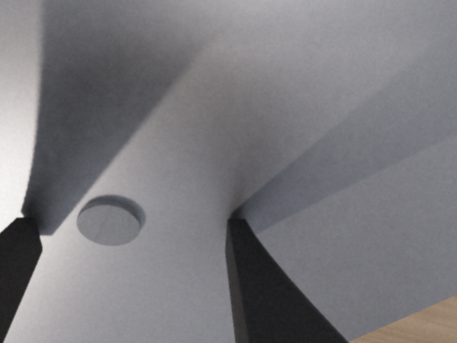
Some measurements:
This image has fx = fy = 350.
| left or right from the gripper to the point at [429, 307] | Right. |
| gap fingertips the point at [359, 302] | 4 inches. |
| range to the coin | 4 inches. |
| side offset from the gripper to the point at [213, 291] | Right 1 inch. |
